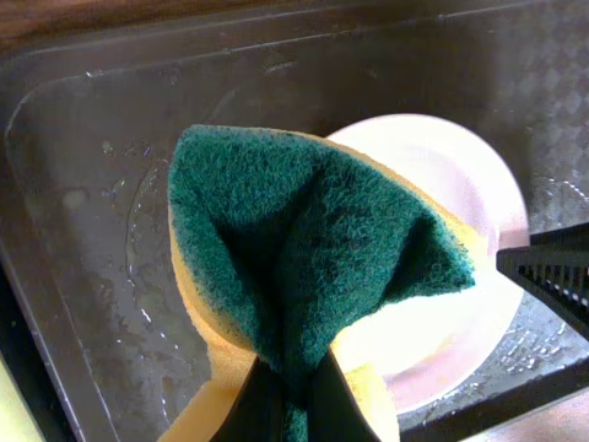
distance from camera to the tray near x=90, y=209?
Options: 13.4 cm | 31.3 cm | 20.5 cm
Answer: 20.5 cm
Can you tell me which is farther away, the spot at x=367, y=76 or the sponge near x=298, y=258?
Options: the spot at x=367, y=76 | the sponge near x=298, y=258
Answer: the spot at x=367, y=76
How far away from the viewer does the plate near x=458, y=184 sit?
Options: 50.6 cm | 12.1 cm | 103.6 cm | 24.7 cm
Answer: 24.7 cm
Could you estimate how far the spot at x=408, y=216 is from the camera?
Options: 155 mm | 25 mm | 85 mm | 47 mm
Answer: 85 mm
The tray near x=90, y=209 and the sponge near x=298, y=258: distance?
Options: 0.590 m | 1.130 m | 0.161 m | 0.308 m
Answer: 0.161 m
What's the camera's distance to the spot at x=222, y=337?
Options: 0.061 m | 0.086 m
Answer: 0.086 m
